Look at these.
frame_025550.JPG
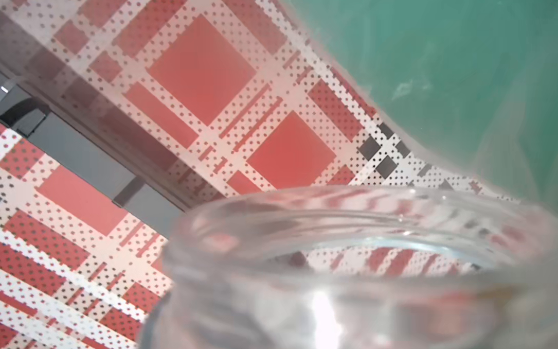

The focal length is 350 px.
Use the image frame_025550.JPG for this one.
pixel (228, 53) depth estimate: 0.37m
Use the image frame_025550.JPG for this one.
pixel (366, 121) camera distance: 0.39m
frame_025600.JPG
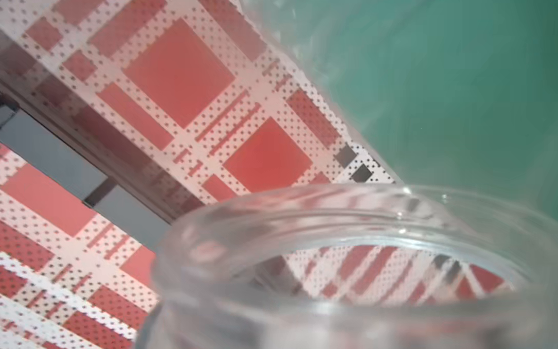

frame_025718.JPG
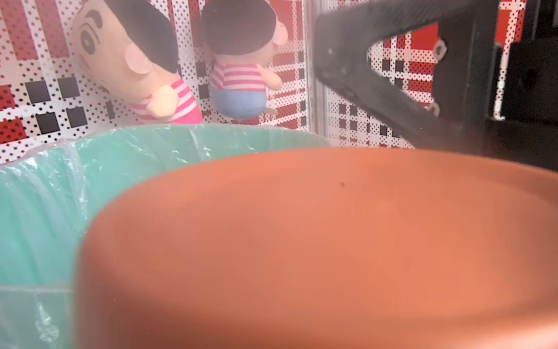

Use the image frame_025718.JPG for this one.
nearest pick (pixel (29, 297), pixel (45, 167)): Pixel (29, 297)
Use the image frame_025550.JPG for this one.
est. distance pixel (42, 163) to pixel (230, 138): 0.16m
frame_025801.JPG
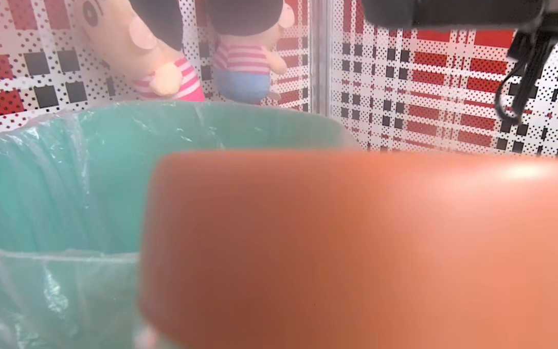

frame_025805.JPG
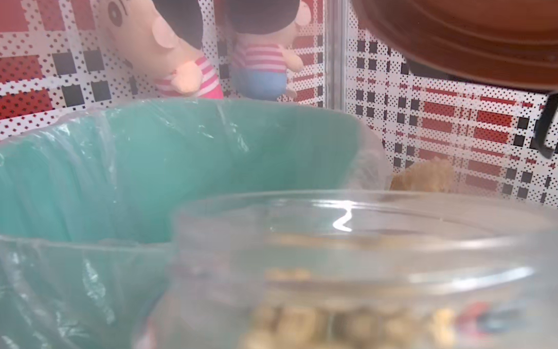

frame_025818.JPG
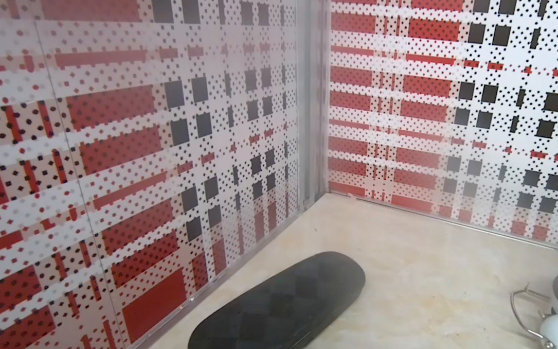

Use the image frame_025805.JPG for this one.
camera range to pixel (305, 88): 0.79m
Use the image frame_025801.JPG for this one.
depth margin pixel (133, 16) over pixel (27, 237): 0.14m
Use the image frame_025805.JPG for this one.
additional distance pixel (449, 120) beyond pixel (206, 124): 0.33m
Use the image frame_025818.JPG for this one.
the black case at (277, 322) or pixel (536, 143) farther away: Pixel (536, 143)
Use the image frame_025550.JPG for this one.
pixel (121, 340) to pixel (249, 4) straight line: 0.36m
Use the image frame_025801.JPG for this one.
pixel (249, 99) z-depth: 0.58m
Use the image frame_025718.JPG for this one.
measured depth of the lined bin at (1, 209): 0.27m
